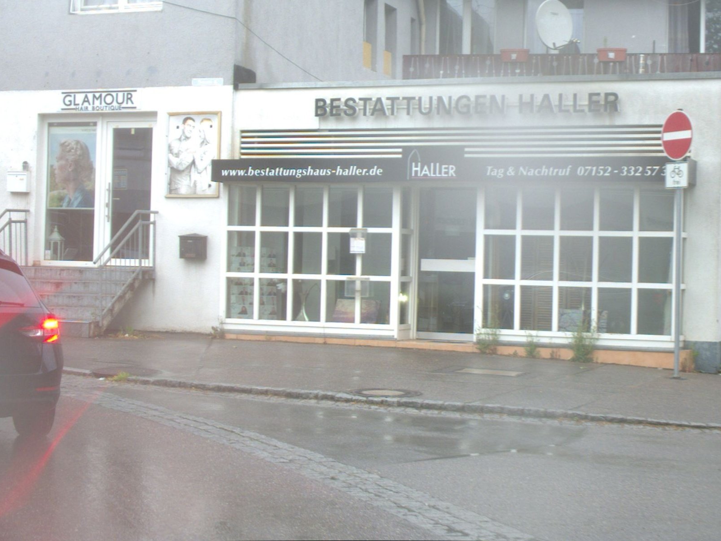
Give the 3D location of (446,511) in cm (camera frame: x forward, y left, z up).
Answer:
(949, -53, -147)

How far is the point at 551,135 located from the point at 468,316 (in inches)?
158

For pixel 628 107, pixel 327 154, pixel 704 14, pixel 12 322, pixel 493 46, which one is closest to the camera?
pixel 12 322

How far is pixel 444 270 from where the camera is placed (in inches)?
854

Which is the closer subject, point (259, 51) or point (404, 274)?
point (404, 274)

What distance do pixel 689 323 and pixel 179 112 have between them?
827cm

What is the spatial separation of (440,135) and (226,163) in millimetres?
3198

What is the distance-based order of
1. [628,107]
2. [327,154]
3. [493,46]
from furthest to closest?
1. [493,46]
2. [327,154]
3. [628,107]

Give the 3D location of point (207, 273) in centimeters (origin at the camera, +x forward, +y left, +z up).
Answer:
(2287, 227, -5)

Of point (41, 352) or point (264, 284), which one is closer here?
point (41, 352)

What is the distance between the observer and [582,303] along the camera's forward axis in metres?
21.0

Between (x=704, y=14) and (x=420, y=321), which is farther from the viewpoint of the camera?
(x=704, y=14)

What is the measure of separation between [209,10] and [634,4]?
36.4 ft

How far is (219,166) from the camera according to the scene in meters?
22.8

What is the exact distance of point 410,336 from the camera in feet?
69.7

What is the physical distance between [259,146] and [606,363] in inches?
243

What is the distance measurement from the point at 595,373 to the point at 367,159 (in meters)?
4.61

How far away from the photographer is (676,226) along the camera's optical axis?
67.6 ft

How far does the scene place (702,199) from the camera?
20108mm

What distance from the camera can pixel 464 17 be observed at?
3183cm

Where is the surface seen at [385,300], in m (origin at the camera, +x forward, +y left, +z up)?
(22.10, -0.37, -0.42)

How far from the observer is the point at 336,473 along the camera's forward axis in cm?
1075

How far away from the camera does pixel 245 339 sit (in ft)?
72.8
